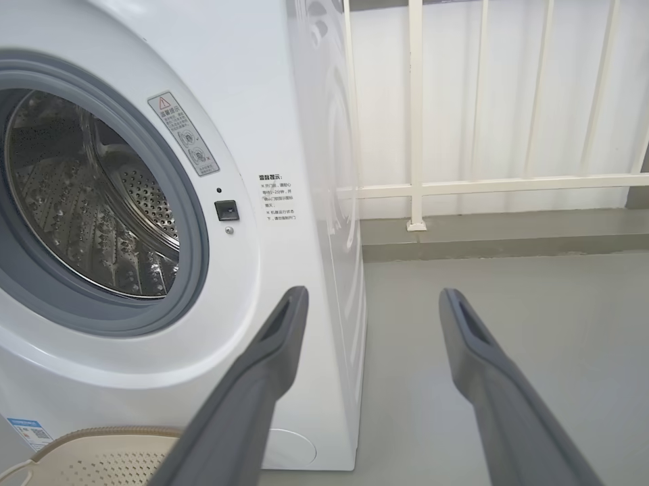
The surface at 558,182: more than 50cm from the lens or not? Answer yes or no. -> Yes
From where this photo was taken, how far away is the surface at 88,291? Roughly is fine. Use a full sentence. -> The picture puts the surface at 88,291 at a depth of 50cm.
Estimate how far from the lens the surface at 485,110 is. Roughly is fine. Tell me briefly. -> The surface at 485,110 lies at roughly 100cm from the camera.
